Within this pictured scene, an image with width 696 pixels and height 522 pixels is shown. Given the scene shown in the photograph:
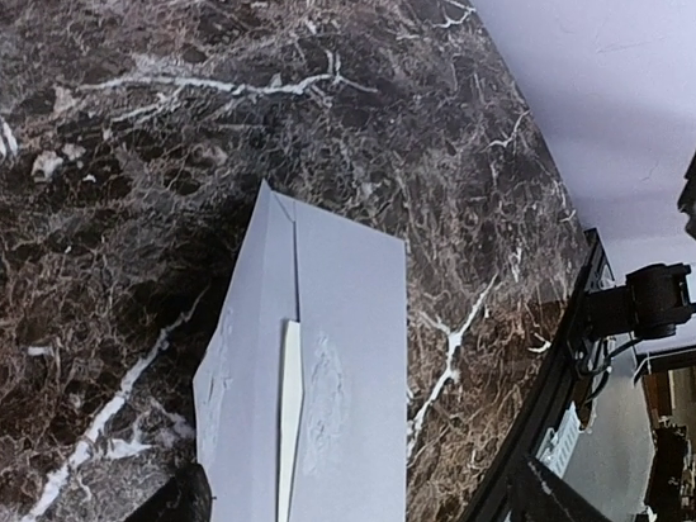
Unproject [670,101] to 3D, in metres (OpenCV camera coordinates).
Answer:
(0.484, -0.237, 0.499)

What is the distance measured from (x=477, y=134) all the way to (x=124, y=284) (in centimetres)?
37.8

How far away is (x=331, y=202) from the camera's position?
273mm

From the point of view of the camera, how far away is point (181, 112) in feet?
0.70

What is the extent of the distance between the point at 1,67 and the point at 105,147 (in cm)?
7.2

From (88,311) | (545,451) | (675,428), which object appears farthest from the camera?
(675,428)

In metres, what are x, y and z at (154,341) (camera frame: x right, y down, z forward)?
(-0.087, 0.036, 0.181)

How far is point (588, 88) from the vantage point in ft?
1.88

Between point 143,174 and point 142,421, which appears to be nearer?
point 142,421

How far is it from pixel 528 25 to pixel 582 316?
17.91 inches

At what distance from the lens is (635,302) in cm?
44.3

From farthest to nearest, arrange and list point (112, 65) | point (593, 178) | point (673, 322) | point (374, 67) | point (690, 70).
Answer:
1. point (593, 178)
2. point (690, 70)
3. point (673, 322)
4. point (374, 67)
5. point (112, 65)

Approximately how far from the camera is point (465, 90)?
17.62 inches

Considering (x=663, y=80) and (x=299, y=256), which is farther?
(x=663, y=80)

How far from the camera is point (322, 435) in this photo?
0.739 feet

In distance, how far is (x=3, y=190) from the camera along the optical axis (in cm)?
14.6

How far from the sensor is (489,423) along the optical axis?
1.089 ft

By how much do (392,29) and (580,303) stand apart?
401mm

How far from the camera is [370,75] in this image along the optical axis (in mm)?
334

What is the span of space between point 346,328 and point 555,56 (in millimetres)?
588

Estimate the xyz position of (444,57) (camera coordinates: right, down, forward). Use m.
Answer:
(0.106, -0.223, 0.435)

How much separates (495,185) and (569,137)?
0.31 meters

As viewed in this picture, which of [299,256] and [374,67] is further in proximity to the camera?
[374,67]
